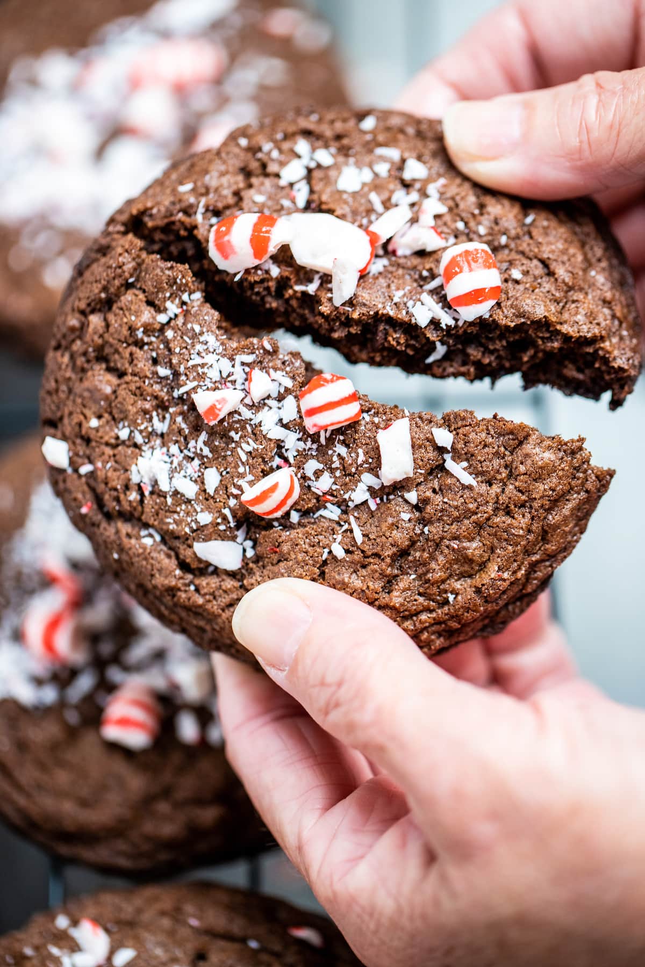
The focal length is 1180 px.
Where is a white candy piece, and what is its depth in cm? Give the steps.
Location: (327, 242)
Edge pixels: (282, 219), (371, 253)
Apparent size = √((371 − 282)² + (253 − 219)²) = 95 px
Physical size ≈ 1.5 cm
Depth = focal length × physical size ÷ apparent size = 1180 × 1.5 ÷ 95 = 18.6 cm
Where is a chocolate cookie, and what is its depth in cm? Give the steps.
Location: (245, 430)
Edge pixels: (52, 344), (543, 584)
Apparent size = √((543 − 52)² + (584 − 344)²) = 547 px
Physical size ≈ 8.8 cm
Depth = focal length × physical size ÷ apparent size = 1180 × 8.8 ÷ 547 = 19.0 cm
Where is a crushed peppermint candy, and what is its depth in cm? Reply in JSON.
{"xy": [395, 452], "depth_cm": 18.4}
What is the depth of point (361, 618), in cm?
17.4
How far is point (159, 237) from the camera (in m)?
0.200
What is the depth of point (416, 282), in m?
0.193
